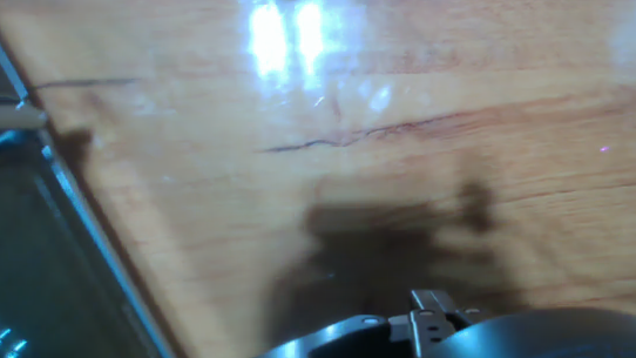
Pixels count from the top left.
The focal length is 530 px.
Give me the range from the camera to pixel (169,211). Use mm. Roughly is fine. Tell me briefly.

Looks like 422 millimeters.

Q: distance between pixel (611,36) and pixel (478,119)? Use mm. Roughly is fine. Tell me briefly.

They're about 122 millimeters apart.

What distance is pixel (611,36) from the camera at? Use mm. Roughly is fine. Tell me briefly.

409 millimeters, roughly.

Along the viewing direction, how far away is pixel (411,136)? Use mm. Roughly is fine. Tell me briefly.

It's about 416 millimeters away.

